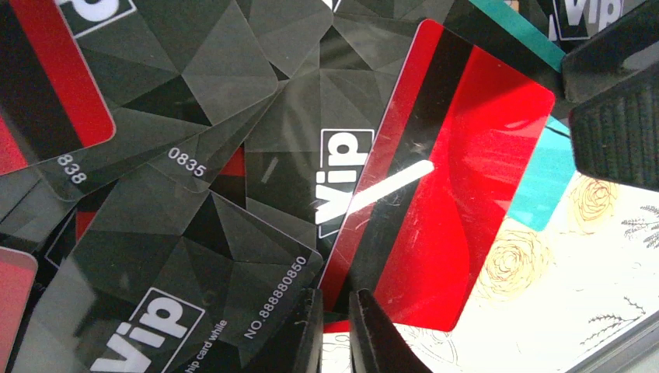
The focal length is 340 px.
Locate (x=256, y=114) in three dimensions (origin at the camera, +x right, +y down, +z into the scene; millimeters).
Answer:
(-18, -17, 81)

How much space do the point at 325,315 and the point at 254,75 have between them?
0.069m

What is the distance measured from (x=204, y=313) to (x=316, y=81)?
2.62 inches

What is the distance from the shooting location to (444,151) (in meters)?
0.099

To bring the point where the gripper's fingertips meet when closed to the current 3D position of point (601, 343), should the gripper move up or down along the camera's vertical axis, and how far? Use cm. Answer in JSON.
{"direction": "down", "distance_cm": 3.3}

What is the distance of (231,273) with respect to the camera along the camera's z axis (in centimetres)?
8.7

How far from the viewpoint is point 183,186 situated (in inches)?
3.13

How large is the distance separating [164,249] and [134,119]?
31mm

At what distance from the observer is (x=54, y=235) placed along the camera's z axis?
0.074m

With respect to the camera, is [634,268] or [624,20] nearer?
[624,20]

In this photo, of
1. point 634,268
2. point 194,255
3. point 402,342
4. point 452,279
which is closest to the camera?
point 402,342

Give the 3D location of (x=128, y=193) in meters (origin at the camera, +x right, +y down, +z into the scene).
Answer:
(-0.046, 0.002, 0.076)

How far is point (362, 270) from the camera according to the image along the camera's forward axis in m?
0.099

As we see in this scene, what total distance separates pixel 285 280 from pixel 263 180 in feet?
0.094

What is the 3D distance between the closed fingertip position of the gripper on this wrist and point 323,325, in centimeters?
0.7

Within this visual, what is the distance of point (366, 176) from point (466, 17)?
5.3cm

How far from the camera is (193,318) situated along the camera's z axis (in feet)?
0.286

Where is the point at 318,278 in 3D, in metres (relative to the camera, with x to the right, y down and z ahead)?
(-0.004, 0.026, 0.095)

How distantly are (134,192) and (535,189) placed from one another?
12.1 cm

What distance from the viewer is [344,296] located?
99 mm

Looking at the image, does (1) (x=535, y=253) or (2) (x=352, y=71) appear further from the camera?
(1) (x=535, y=253)

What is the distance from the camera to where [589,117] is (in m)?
0.066

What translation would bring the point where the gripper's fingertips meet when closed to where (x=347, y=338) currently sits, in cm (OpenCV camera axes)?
(0.3, 1.2, 0.8)

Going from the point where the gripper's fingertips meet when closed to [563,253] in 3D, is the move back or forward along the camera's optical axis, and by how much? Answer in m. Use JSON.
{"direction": "forward", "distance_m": 0.029}

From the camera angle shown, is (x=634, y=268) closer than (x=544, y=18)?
No

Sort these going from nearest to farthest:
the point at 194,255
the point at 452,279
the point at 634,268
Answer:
1. the point at 194,255
2. the point at 452,279
3. the point at 634,268

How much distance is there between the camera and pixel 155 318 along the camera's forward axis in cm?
8.4
